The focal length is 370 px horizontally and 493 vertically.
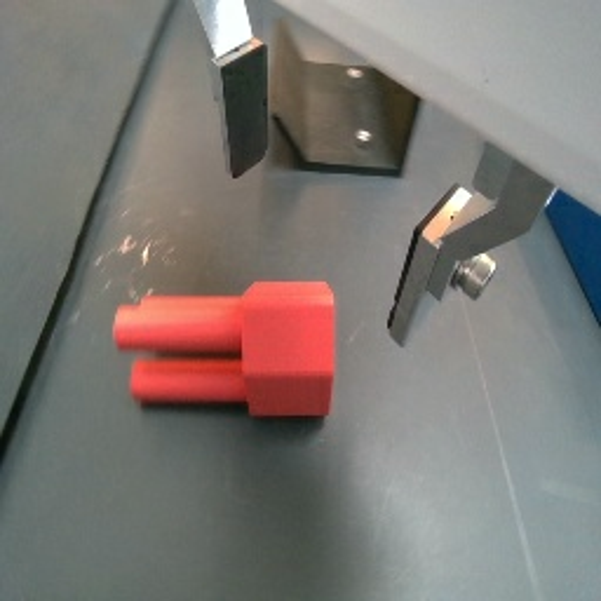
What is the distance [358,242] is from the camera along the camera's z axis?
0.845 feet

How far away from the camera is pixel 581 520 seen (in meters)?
0.18

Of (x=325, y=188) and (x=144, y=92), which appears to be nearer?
(x=325, y=188)

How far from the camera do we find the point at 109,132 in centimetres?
27.6

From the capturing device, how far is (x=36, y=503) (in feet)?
0.55

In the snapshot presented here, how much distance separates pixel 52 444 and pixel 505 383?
24.6cm

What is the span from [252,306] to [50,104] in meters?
0.20

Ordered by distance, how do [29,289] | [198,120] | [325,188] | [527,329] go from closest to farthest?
[29,289], [527,329], [325,188], [198,120]

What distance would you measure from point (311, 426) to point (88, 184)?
0.634ft

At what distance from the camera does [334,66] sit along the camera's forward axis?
35.5 cm

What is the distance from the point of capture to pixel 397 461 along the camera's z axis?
0.19m

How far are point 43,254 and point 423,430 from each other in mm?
227

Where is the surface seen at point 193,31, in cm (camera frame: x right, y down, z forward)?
(-10.6, -21.6, 38.7)

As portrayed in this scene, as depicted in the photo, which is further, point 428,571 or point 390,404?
point 390,404

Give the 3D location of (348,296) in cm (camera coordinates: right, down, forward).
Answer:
(3.5, -0.3, 23.5)

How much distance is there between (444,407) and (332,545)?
0.280ft

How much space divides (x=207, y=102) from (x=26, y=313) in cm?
20.2

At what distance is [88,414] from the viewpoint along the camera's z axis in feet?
0.62

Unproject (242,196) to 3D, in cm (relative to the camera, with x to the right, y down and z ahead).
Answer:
(-3.7, -5.9, 27.2)

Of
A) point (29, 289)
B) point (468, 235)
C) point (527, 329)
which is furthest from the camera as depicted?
point (527, 329)

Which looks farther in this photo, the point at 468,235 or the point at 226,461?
the point at 226,461

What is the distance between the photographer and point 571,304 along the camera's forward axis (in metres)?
0.24

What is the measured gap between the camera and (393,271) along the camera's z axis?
24.8cm
